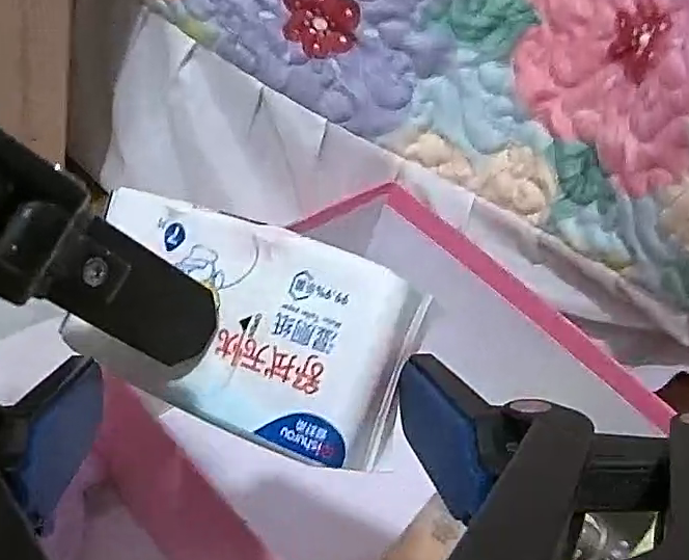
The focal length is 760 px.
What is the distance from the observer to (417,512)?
0.413 m

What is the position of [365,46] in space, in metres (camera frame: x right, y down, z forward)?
(0.014, -0.134, 0.434)

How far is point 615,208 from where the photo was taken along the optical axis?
40.0 centimetres

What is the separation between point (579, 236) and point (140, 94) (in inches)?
11.45

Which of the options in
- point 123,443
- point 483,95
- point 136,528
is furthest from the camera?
point 483,95

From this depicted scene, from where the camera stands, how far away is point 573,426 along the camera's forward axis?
0.330 feet

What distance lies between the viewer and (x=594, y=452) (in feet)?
0.313

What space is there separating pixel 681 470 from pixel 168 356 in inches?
3.65

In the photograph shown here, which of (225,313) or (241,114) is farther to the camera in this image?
(241,114)

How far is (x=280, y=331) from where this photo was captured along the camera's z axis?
14.7cm

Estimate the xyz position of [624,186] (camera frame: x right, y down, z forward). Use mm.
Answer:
(149, -46, 389)

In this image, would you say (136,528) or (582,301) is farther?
(582,301)

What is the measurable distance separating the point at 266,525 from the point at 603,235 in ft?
0.782

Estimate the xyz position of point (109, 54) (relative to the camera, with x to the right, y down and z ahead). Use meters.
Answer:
(-0.156, -0.150, 0.486)

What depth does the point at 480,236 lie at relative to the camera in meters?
0.457

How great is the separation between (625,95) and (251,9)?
0.220 metres

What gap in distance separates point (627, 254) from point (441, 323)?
0.115m

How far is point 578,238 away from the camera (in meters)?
0.426

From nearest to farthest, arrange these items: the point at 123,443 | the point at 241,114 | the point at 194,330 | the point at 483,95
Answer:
the point at 194,330
the point at 123,443
the point at 483,95
the point at 241,114

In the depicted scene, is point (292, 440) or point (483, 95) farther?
point (483, 95)

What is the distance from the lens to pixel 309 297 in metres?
0.147

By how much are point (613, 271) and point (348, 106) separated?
18.2 cm

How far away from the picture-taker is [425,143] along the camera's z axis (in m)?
0.452
